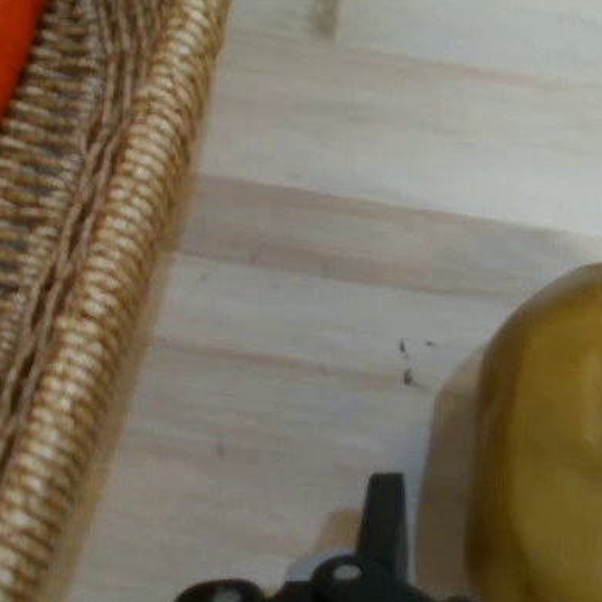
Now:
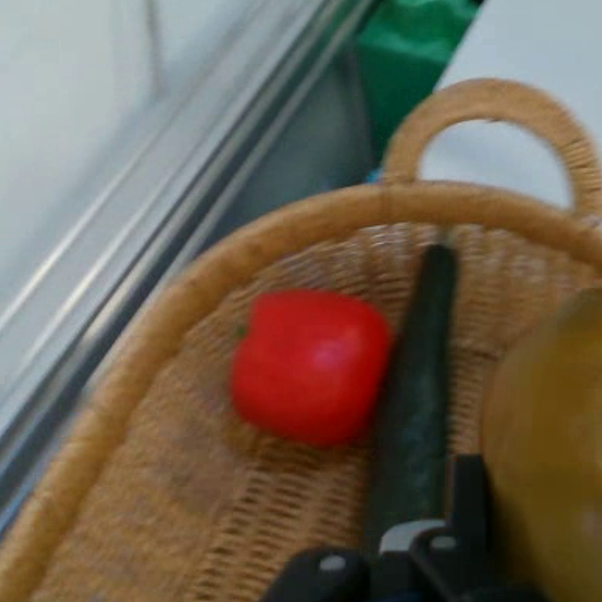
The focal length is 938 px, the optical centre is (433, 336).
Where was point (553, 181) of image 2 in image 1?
out of view
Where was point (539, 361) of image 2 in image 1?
moved
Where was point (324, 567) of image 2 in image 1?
on the gripper
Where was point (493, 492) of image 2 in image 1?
moved
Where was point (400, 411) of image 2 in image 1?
out of view
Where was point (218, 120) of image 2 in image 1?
out of view
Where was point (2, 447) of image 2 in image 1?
out of view
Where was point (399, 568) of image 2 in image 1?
on the gripper
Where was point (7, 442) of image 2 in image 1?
out of view
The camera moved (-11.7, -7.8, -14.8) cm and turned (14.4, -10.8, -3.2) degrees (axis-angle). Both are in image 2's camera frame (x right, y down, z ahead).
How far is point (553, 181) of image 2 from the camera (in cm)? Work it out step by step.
In image 1: out of view, so can't triangulate
Estimated depth ≈ 56.5 cm
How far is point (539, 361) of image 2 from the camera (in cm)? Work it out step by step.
In image 1: it moved, so can't triangulate
Estimated depth ≈ 17.2 cm
